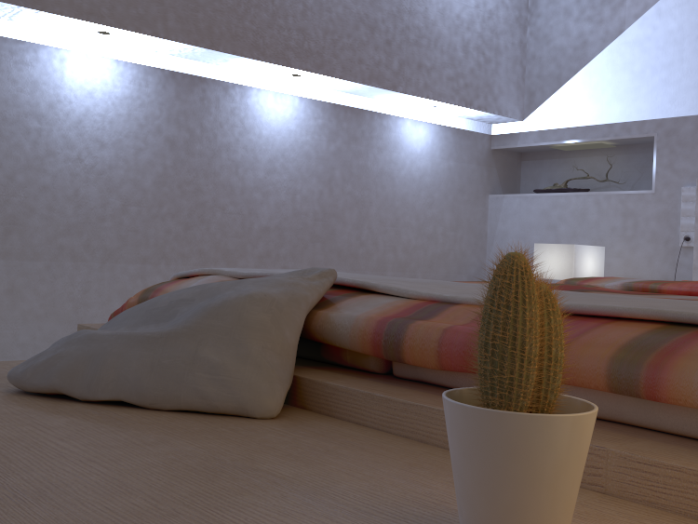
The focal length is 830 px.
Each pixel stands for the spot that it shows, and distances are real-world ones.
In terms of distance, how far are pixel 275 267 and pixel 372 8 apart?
1322 millimetres

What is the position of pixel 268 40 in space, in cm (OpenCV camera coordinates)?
(-35, -96, 353)

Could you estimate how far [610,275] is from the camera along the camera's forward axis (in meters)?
4.33

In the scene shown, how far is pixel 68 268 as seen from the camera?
10.5 feet

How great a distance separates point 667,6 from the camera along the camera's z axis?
4.13 meters

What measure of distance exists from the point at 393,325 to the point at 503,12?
3.65 metres

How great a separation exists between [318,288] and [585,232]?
3.21m

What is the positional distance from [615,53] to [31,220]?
119 inches

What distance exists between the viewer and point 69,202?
3.19 meters

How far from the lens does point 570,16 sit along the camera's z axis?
4.54 meters

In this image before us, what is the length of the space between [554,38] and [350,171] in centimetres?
145

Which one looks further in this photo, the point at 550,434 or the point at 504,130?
the point at 504,130

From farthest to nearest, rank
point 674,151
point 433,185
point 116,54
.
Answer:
point 433,185 > point 674,151 > point 116,54

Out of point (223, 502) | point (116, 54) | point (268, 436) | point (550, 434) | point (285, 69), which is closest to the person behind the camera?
point (550, 434)

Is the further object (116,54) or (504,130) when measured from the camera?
(504,130)

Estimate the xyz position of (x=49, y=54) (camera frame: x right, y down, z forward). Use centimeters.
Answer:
(-115, -80, 311)

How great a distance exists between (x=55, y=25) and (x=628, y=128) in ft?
9.27

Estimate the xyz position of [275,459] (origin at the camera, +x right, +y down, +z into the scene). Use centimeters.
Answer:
(-9, 25, 104)

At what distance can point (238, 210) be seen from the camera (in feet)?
12.2

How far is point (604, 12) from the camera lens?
4.39 m

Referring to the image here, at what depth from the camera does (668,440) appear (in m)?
1.03

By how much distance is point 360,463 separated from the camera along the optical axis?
3.42ft
